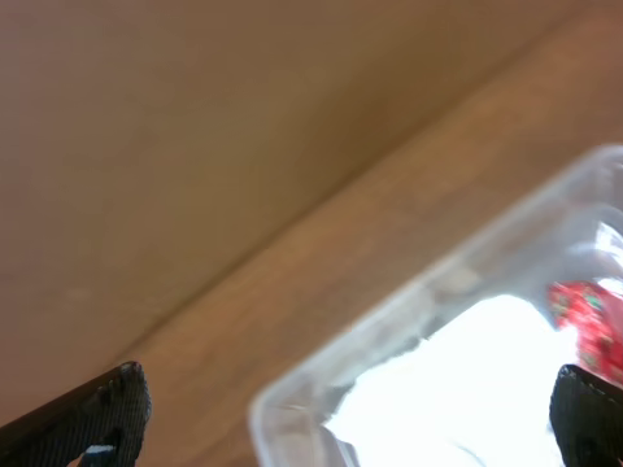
**Question:** What is the distance between the camera and the spot at x=230, y=105?
Options: 345 mm | 162 mm | 77 mm
**Answer:** 345 mm

**Question:** Judging by depth only, is the spot at x=293, y=79 nearer to the viewer than the spot at x=462, y=119?
Options: No | Yes
**Answer:** Yes

**Question:** Which of these two is further from the camera: the spot at x=140, y=69, the spot at x=74, y=310?
Options: the spot at x=140, y=69 | the spot at x=74, y=310
**Answer:** the spot at x=74, y=310

**Question:** the depth at the spot at x=188, y=206?
Options: 226 mm | 409 mm
**Answer:** 409 mm

